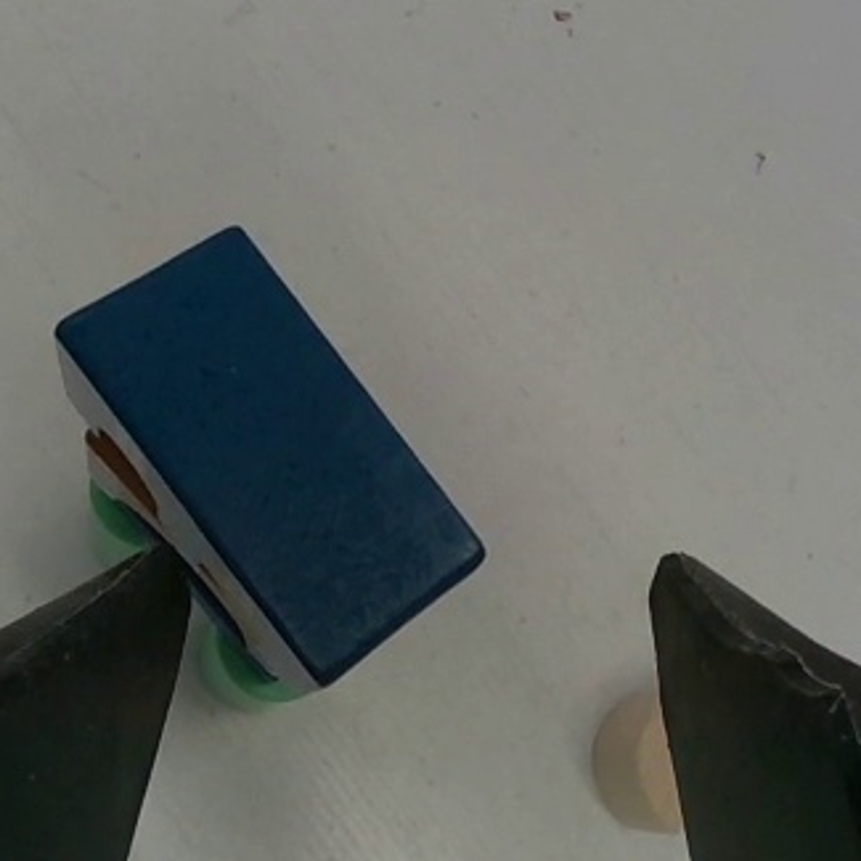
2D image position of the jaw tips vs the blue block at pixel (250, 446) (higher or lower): Lower
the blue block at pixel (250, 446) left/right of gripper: Left
